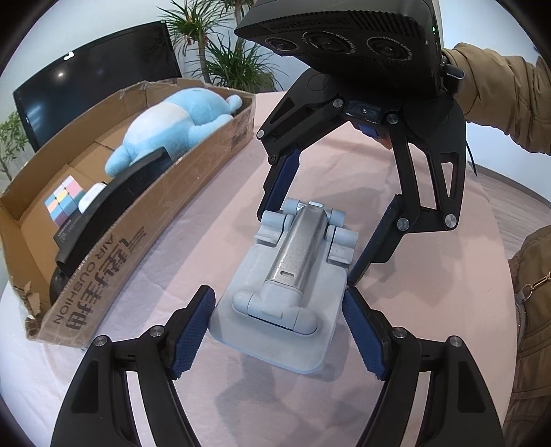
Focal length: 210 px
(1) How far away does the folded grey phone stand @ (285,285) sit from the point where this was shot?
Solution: 4.3 in.
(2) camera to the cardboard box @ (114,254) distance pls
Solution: 5.9 in.
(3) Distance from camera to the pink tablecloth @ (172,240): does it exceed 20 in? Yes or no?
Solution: No.
